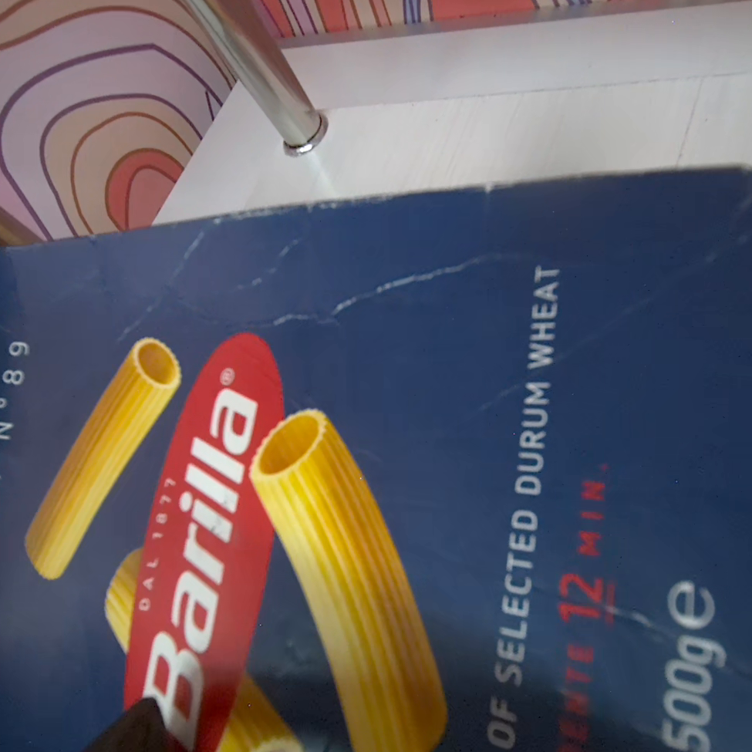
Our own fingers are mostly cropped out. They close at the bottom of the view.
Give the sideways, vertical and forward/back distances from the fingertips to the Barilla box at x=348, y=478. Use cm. left: 0.9, up: 3.8, forward: 1.8
